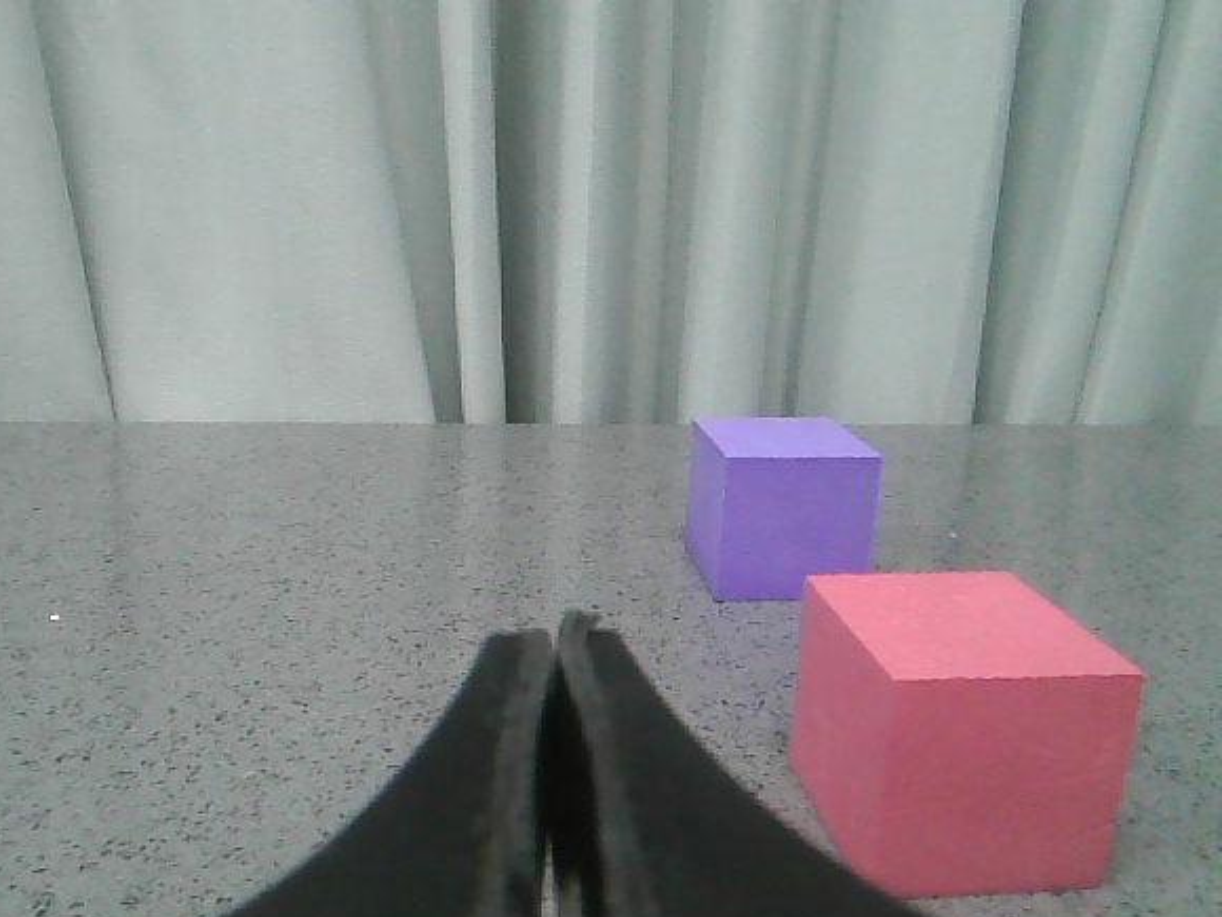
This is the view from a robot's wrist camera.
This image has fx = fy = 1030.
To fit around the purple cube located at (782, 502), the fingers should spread 3.2 inches.
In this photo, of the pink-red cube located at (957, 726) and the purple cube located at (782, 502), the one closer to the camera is the pink-red cube.
